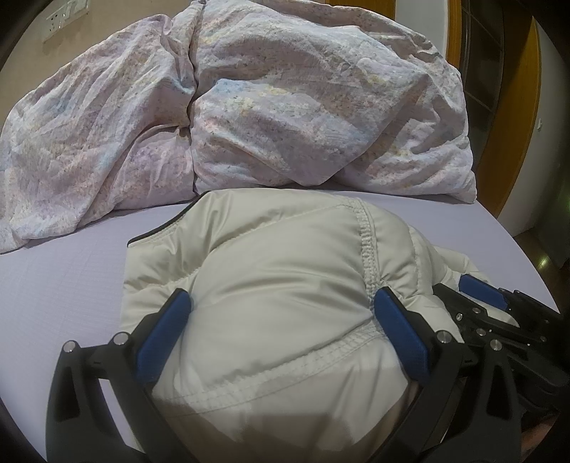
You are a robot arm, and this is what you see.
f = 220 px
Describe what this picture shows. A black gripper with blue pads is at a cream padded garment on a pale lilac bed, with a crumpled patterned cover behind it.
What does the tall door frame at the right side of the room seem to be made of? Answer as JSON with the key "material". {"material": "wood"}
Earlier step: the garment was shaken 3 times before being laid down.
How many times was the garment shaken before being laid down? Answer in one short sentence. It was shaken 3 times.
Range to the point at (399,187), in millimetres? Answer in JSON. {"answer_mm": 325}
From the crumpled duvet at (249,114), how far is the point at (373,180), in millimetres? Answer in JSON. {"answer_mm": 212}
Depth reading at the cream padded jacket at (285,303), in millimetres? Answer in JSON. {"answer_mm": 95}
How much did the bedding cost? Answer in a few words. Can't tell from the photo.
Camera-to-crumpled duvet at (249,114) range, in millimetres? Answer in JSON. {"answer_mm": 250}
